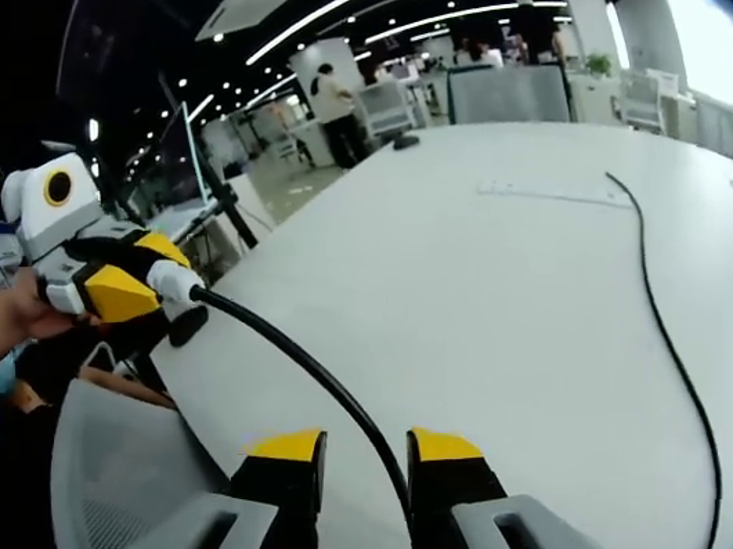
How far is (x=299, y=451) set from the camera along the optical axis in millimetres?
80

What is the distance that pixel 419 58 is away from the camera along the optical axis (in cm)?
467.0

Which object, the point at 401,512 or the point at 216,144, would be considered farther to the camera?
the point at 216,144

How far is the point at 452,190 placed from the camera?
0.547 m

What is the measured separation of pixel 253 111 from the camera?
477.0cm

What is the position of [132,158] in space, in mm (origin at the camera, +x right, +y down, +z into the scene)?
(-4294, -2247, 3808)

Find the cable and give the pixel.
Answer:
(293, 354)

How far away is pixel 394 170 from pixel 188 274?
712 millimetres

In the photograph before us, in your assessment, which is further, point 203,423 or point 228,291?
point 228,291

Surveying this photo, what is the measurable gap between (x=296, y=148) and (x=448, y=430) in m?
4.628

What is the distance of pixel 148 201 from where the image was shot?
4.165 metres

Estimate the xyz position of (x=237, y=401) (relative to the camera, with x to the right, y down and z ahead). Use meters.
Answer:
(-0.156, 0.153, 0.305)

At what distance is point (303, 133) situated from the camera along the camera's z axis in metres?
3.877

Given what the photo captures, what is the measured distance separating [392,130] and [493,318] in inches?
112.61

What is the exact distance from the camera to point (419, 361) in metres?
0.276

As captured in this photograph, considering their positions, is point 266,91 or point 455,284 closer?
point 455,284

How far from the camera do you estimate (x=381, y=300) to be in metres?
0.367

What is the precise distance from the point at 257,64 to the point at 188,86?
61.33 inches
